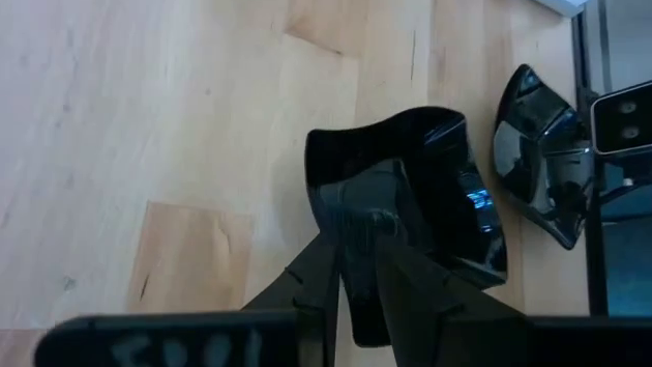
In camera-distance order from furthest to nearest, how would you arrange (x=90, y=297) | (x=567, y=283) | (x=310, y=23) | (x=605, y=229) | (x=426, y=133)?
1. (x=605, y=229)
2. (x=567, y=283)
3. (x=310, y=23)
4. (x=426, y=133)
5. (x=90, y=297)

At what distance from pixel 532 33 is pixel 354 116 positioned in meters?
0.17

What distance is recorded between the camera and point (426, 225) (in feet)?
0.47

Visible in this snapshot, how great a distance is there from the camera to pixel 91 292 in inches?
4.73

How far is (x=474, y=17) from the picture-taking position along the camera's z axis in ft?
0.73

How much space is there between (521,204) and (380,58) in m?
0.11

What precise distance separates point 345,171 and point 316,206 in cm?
2.0

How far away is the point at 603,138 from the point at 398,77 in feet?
0.52

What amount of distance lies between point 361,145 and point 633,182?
0.699 feet

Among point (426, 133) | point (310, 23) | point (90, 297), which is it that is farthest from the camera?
point (310, 23)

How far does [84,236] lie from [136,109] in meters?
0.05

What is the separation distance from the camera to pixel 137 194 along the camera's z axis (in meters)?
0.13

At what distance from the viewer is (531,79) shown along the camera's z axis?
199 millimetres

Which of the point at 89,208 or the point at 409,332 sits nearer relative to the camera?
the point at 409,332

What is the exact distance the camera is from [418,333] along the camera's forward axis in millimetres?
69

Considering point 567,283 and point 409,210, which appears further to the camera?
point 567,283

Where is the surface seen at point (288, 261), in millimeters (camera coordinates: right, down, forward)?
(-17, 35, 149)

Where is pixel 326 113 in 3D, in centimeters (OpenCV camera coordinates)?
(0.0, -3.5, 16.8)

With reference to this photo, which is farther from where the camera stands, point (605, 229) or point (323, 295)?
point (605, 229)

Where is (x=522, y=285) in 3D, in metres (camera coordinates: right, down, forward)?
(0.120, 0.063, 0.202)

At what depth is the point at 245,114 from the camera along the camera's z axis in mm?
153

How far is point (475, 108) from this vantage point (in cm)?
21.0

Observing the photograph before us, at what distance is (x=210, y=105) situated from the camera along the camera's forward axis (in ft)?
0.48
